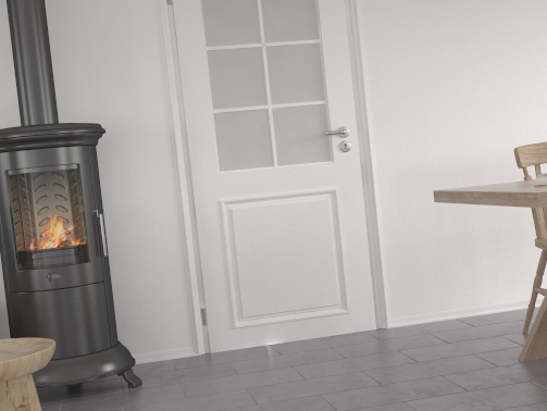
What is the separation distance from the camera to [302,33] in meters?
5.00

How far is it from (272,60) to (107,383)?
180 cm

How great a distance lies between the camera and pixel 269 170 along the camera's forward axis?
4.97m

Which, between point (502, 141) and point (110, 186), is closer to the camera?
point (110, 186)

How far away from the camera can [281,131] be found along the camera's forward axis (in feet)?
16.4

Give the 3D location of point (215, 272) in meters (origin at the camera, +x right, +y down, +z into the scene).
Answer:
(-0.29, 0.34, 4.93)

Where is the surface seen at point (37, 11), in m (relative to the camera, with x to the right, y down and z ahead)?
(-1.03, -0.85, 4.34)

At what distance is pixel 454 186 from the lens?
16.8ft

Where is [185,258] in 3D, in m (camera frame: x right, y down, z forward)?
(-0.44, 0.27, 4.90)

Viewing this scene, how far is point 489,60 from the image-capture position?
5143 millimetres

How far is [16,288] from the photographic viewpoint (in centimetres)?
426

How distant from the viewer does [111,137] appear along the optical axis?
190 inches

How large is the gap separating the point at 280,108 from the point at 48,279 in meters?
1.50

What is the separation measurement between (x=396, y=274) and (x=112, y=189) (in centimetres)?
153

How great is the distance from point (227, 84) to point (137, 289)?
3.70 ft

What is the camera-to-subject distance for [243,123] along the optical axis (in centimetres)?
496

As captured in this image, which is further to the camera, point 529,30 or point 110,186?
point 529,30

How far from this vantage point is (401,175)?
508cm

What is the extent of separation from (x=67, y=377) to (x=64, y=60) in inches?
61.7

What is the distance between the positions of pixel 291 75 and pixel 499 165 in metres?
1.23
